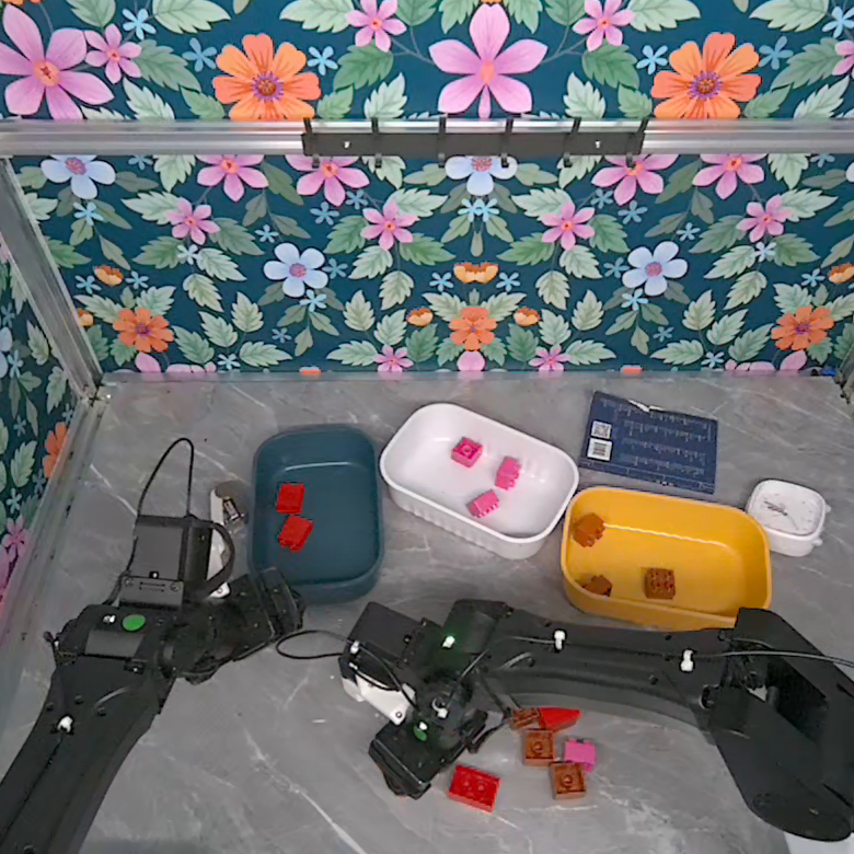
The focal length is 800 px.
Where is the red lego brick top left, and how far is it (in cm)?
(295, 537), 103.4 cm
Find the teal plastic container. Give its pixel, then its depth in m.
(342, 534), 1.034 m
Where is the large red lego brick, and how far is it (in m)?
(470, 787), 0.839 m
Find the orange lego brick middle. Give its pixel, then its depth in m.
(538, 749), 0.864 m
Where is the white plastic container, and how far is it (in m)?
(519, 512), 1.064 m
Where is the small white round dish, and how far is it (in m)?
(793, 516), 1.024 m
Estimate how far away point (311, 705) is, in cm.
90.7
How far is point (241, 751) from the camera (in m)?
0.88
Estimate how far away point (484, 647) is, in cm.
61.1
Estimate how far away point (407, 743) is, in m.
0.75
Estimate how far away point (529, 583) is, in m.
1.00
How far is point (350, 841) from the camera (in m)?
0.82
